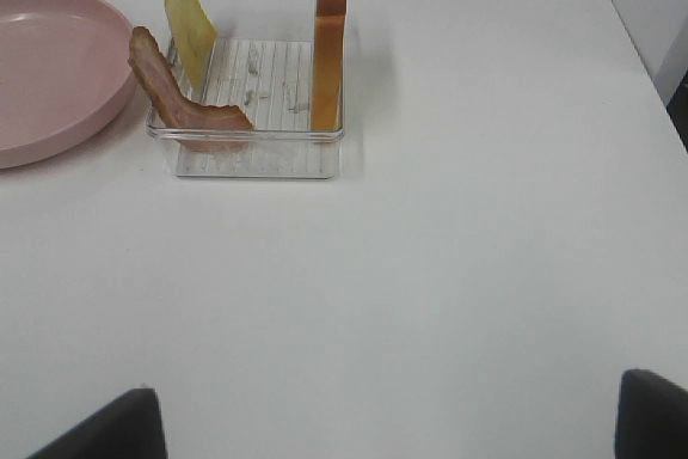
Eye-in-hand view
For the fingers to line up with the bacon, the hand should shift fourteen centimetres left.
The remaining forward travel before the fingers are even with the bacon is thirty-four centimetres.
